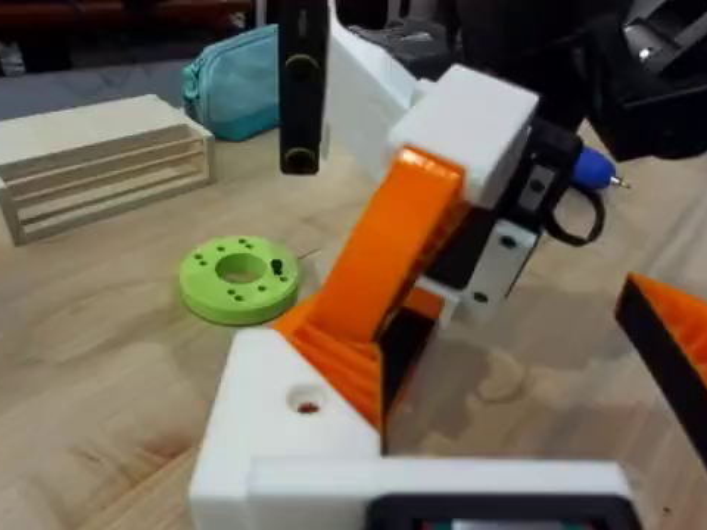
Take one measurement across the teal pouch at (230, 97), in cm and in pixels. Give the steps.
Actual size ~ 10.9 cm
Edges: (230, 39), (230, 140)
Size in pixels = 140 - 39 = 101 px
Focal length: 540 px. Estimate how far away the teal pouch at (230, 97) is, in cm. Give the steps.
Distance from the camera = focal length * actual size / size in pixels = 540 * 10.9 / 101 = 58.3 cm
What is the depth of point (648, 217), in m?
0.60
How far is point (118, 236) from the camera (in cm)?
45.0
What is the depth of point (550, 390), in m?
0.38
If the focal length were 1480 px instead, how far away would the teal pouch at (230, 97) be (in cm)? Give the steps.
Distance from the camera = focal length * actual size / size in pixels = 1480 * 10.9 / 101 = 159.7 cm
